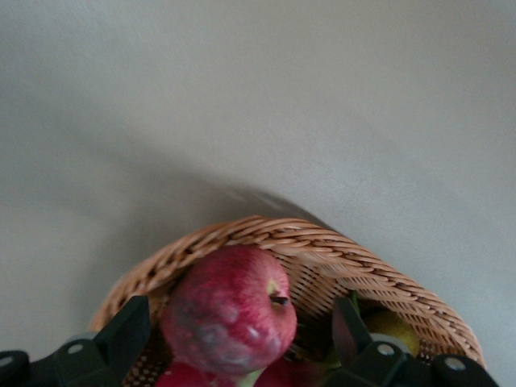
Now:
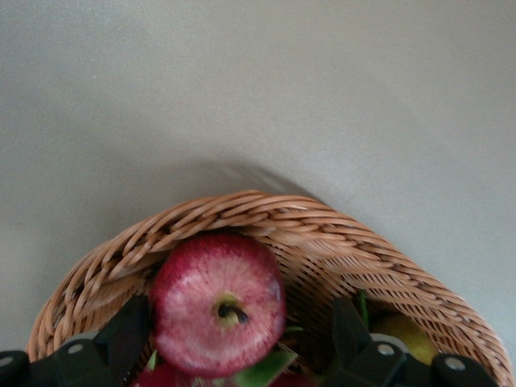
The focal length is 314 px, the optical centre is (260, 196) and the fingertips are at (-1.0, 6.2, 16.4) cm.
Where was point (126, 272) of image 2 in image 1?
[159, 285]
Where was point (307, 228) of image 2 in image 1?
[301, 244]
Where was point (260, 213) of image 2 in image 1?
[263, 233]
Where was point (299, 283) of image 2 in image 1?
[299, 287]
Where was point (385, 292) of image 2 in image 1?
[372, 291]
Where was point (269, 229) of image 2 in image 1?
[270, 245]
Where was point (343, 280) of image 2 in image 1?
[337, 283]
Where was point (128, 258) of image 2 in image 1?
[160, 274]
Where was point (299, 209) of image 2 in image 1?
[294, 228]
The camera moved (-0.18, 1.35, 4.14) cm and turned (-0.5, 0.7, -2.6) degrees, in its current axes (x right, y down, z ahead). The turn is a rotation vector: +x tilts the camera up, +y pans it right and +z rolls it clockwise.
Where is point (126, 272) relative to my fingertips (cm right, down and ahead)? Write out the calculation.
Same point in image 1: (159, 285)
Lens distortion: small
With the camera's turn undone = (159, 285) rotated by (0.5, -0.7, 2.6) degrees = (151, 278)
Disparity in x = 151 - 126 = 25 px
Pixels from centre = 151 - 260 = -109 px
Depth = (focal length * move right - pixels from centre * move ahead) / disparity = (314 * (-0.18) - (-109) * 4.14) / 25 = (-56.52 - (-451.26)) / 25 = 394.74 / 25 = 15.8 cm
Right of the camera = (x - centre x) * depth / focal length = (126 - 260) * 15.8 / 314 = -6.7 cm
Down from the camera = (y - centre y) * depth / focal length = (272 - 196) * 15.8 / 314 = 3.8 cm
Offset = (right, down, depth) - fingertips = (-6.7, 3.8, 15.8) - (-1.0, 6.2, 16.4) = (-5.7, -2.4, -0.6) cm
Between the fingers? no
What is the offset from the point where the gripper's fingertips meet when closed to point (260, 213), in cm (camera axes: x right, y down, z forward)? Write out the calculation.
Same point in image 1: (263, 233)
Lens distortion: small
With the camera's turn undone = (263, 233) rotated by (0.5, -0.7, 2.6) degrees = (258, 230)
Disparity in y = 230 - 213 = 17 px
Pixels from centre = 230 - 196 = 34 px
Depth = (focal length * move down - pixels from centre * move ahead) / disparity = (314 * 1.35 - 34 * 4.14) / 17 = (423.9 - 140.76) / 17 = 283.14 / 17 = 16.7 cm
Right of the camera = (x - centre x) * depth / focal length = (260 - 260) * 16.7 / 314 = 0.0 cm
Down from the camera = (y - centre y) * depth / focal length = (213 - 196) * 16.7 / 314 = 0.9 cm
Offset = (right, down, depth) - fingertips = (0.0, 0.9, 16.7) - (-1.0, 6.2, 16.4) = (1.0, -5.3, 0.3) cm
Between the fingers? no
